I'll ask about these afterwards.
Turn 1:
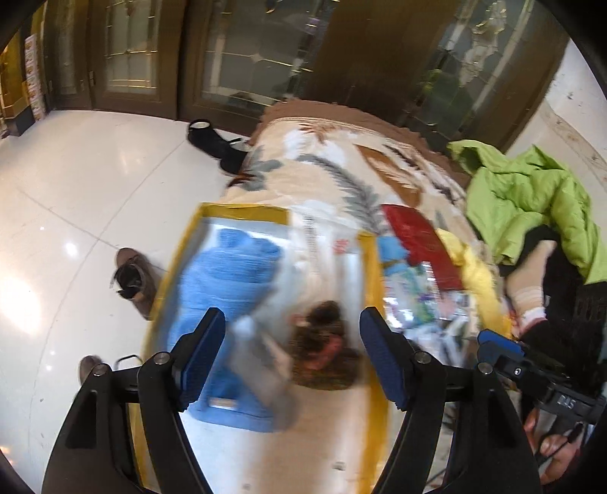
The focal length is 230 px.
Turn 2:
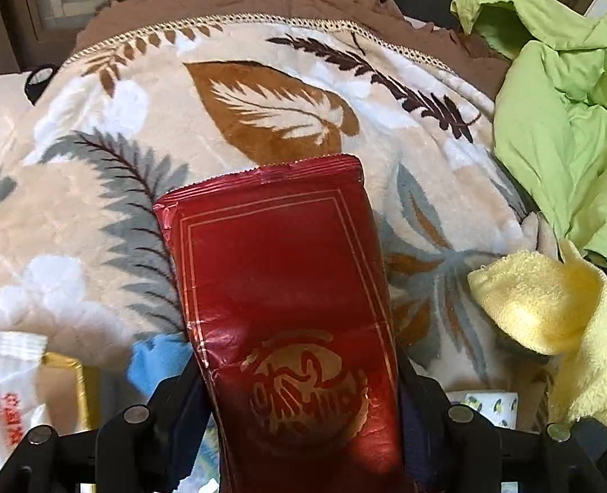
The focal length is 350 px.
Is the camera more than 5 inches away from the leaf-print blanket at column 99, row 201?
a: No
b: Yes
b
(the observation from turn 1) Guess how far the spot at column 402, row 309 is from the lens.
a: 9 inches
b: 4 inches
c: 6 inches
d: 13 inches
a
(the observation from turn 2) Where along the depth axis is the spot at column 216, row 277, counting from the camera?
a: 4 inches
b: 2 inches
a
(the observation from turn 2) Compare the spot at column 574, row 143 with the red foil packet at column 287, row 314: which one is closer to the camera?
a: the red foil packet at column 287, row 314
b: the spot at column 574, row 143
a
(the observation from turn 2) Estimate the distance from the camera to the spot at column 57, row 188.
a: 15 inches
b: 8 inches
b
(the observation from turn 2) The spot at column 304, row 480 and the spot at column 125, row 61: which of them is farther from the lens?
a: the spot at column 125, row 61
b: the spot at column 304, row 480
a
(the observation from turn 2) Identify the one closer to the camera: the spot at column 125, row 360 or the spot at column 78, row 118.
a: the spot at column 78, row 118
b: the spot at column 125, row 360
b
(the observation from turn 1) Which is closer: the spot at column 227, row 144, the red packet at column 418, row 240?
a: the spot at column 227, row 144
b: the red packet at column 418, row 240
b
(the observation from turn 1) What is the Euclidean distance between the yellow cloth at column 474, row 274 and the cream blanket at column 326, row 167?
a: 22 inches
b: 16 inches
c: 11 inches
c
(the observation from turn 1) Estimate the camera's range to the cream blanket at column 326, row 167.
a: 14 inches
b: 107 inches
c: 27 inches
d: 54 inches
a
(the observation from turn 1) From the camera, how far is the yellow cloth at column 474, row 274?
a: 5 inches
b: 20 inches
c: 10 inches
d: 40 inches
c
